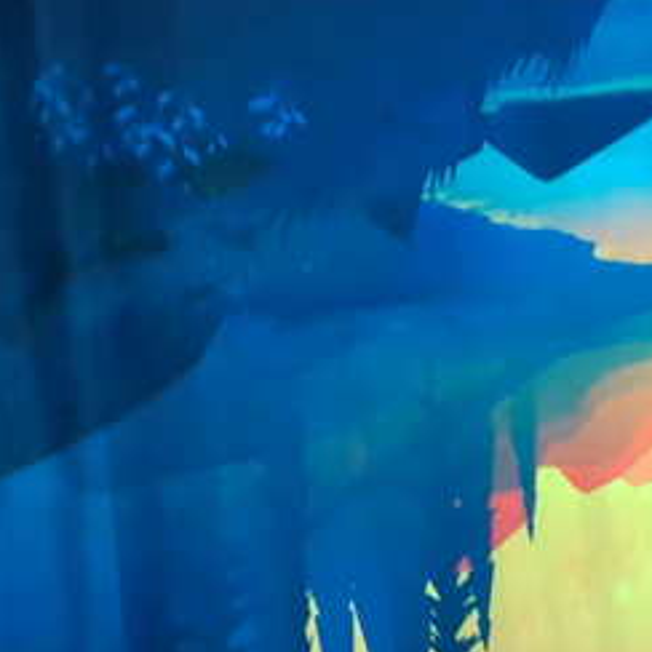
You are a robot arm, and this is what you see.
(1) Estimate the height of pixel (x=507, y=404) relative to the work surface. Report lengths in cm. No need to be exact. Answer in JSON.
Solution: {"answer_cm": 0}
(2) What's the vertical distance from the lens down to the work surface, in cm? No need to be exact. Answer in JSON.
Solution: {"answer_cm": 47}
